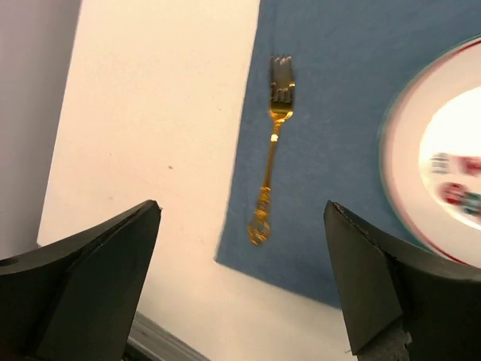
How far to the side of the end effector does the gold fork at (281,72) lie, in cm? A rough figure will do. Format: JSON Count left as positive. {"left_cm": -3}
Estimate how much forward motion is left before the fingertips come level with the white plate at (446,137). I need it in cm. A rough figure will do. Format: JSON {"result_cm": 11}
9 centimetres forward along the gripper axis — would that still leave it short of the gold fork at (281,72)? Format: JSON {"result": true}
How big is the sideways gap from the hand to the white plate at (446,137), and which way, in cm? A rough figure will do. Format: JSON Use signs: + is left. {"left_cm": -17}
